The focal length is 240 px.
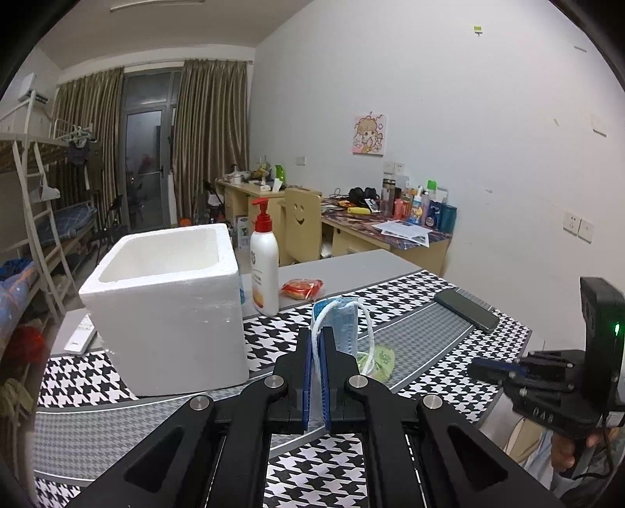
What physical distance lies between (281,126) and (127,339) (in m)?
2.865

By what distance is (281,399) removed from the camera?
7.4 cm

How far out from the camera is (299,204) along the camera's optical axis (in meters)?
1.285

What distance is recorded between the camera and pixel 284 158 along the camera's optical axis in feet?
8.260

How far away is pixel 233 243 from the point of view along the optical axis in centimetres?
254.7

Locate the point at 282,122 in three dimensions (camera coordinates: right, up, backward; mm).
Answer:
(-372, 1755, -2404)

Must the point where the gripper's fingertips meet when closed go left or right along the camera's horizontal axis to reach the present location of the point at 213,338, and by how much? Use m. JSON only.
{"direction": "left", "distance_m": 0.105}

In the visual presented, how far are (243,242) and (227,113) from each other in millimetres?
2214

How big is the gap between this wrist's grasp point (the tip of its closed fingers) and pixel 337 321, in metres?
0.016

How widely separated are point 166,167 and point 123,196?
82.0 cm

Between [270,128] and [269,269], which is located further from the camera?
[270,128]

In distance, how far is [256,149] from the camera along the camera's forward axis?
122.83 inches

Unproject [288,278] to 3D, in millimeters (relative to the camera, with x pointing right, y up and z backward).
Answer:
(-60, -13, -554)

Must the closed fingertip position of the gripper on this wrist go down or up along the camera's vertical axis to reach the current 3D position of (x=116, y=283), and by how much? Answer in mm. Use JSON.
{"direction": "up", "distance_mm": 24}

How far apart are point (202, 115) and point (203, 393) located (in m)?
3.840

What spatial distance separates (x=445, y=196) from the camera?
3.730 ft

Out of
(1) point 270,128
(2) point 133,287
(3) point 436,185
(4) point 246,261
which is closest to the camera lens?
(2) point 133,287

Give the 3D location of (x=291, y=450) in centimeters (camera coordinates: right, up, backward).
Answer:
(-2.4, -18.7, -20.3)

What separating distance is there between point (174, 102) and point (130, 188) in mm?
1491

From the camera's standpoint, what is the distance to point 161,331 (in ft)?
0.652

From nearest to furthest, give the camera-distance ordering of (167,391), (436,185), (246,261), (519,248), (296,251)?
1. (167,391)
2. (519,248)
3. (436,185)
4. (296,251)
5. (246,261)

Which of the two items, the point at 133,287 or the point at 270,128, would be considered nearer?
the point at 133,287

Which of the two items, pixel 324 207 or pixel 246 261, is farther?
pixel 246 261

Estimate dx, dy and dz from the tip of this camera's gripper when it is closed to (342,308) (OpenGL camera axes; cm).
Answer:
(1.6, 1.4, -0.4)

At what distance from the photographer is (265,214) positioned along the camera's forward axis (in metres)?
0.366

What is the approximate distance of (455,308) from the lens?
17.85 inches

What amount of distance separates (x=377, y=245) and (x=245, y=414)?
2.950 feet
